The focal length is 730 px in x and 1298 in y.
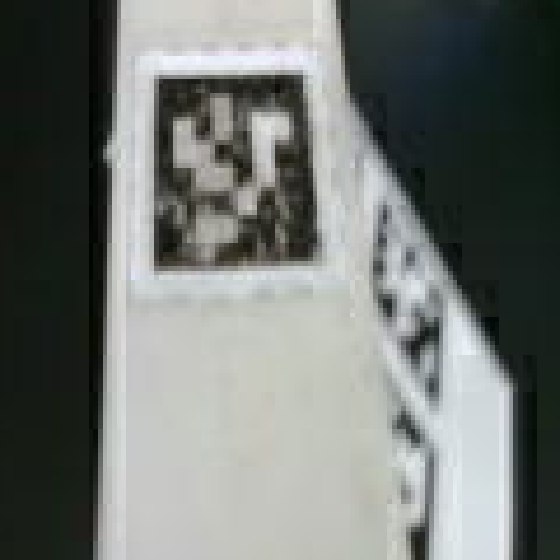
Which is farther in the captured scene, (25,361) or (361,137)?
(361,137)

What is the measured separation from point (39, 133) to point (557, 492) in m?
0.303

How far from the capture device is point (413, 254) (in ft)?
1.226

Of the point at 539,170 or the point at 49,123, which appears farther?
the point at 539,170

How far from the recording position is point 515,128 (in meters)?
0.536

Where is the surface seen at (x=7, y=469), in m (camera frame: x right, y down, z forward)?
(-0.069, 0.027, 0.181)

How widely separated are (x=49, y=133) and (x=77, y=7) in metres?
0.038

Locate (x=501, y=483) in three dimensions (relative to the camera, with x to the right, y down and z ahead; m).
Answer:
(0.106, 0.055, 0.369)

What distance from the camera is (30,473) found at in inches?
7.29

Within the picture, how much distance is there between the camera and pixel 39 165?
0.714 ft

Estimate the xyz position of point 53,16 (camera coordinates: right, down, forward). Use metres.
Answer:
(-0.075, -0.050, 0.241)

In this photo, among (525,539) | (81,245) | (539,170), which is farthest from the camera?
(539,170)

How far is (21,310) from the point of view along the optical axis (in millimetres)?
198

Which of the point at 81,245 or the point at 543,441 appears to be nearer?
the point at 81,245

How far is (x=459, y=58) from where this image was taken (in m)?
0.502

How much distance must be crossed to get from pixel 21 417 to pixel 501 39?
1.539ft

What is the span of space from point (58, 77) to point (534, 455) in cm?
27.9

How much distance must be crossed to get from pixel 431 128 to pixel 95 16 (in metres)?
0.234

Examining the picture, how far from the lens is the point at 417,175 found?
1.326ft

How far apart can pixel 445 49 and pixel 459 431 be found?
7.21 inches

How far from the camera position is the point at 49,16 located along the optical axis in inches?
9.43

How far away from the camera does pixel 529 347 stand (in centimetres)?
44.1

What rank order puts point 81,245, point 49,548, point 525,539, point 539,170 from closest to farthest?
point 49,548
point 81,245
point 525,539
point 539,170
